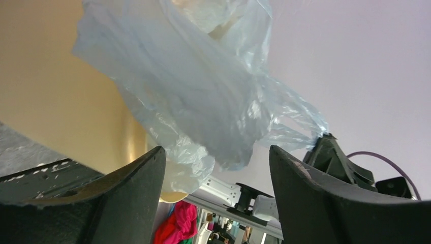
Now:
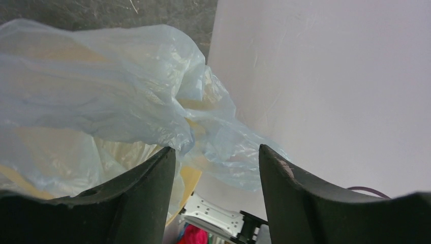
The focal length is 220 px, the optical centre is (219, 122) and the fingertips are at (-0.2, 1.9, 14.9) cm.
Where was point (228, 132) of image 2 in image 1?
[271, 94]
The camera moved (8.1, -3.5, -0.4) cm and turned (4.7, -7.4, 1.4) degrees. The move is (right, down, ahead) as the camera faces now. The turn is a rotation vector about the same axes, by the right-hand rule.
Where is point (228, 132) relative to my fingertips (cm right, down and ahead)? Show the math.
Match in image 1: (271, 94)
Lens distortion: small
Without the rotation = (271, 94) rotated by (-4.7, 7.4, -1.4) degrees = (301, 110)
Disparity in x = 301 - 228 = 73 px
Pixels from centre = 301 - 219 = 82 px
Depth = (focal length × move right - pixels from centre × move ahead) / disparity = (220 × 8.1 - 82 × (-0.4)) / 73 = (1782 - (-32.8)) / 73 = 1814.8 / 73 = 24.9 cm
Right of the camera = (x - centre x) × depth / focal length = (228 - 219) × 24.9 / 220 = 1.0 cm
Down from the camera = (y - centre y) × depth / focal length = (132 - 122) × 24.9 / 220 = 1.1 cm
From the fingertips = (right, down, depth) - fingertips = (1.0, 1.1, 24.9) - (-0.2, 1.9, 14.9) = (1.2, -0.8, 10.0) cm
Between the fingers? no
